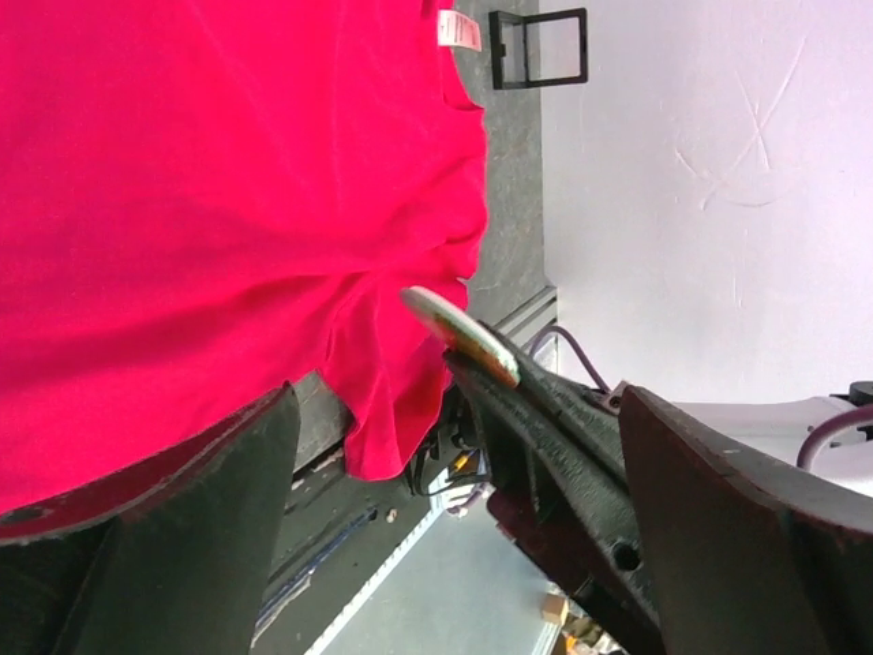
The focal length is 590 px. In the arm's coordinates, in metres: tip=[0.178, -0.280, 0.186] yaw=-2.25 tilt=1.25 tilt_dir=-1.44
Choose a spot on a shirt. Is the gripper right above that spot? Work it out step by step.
Shirt: pixel (152, 206)
Spot straight below the gripper: (53, 357)
Error right in the image ≈ 0.045 m
Error up in the image ≈ 0.059 m
Image right, in the arm's axes = (cos(yaw), sin(yaw)) = (cos(-2.25), sin(-2.25)) = (-0.628, -0.778)
Image up, in the arm's axes = (-sin(yaw), cos(yaw)) = (0.778, -0.628)
Move = error right * image right + error up * image up = 0.045 * (-0.628, -0.778) + 0.059 * (0.778, -0.628) = (0.018, -0.072) m
Target = tip + move = (0.178, -0.280) + (0.018, -0.072) = (0.196, -0.352) m
Length of the move = sqrt(0.018^2 + (-0.072)^2) = 0.074 m
Lined up (within 0.02 m)? 0.074 >= 0.02, so no
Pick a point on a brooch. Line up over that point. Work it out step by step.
Brooch: pixel (459, 335)
Spot straight below the gripper: (53, 357)
Error right in the image ≈ 0.021 m
Error up in the image ≈ 0.014 m
Image right, in the arm's axes = (cos(yaw), sin(yaw)) = (cos(-2.25), sin(-2.25)) = (-0.628, -0.778)
Image up, in the arm's axes = (-sin(yaw), cos(yaw)) = (0.778, -0.628)
Move = error right * image right + error up * image up = 0.021 * (-0.628, -0.778) + 0.014 * (0.778, -0.628) = (-0.002, -0.025) m
Target = tip + move = (0.178, -0.280) + (-0.002, -0.025) = (0.176, -0.305) m
Length of the move = sqrt((-0.002)^2 + (-0.025)^2) = 0.025 m
Lined up already (within 0.02 m)? 0.025 >= 0.02, so no
